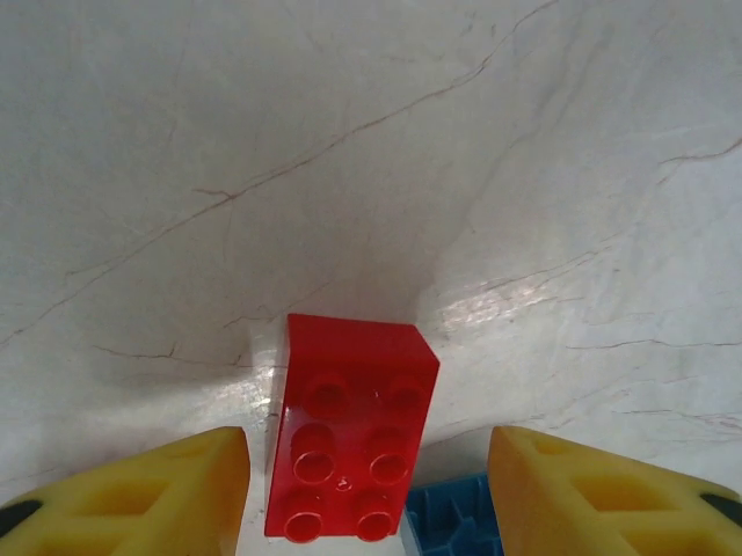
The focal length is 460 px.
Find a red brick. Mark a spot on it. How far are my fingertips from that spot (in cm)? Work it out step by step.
Where the fingertips would meet: pixel (368, 451), depth ≈ 9.3 cm
Red brick: pixel (348, 428), depth ≈ 9.6 cm
Forward = object depth − fingertip depth = 9.6 − 9.3 = 0.3 cm
Right of the fingertips ≈ -0.4 cm
Down from the fingertips ≈ -0.4 cm
Total distance = √(forward² + right² + down²) = √(0.3² + (-0.4)² + (-0.4)²) = 0.6 cm
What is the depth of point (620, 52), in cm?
10.1
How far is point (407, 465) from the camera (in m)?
0.099
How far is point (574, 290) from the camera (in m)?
0.119
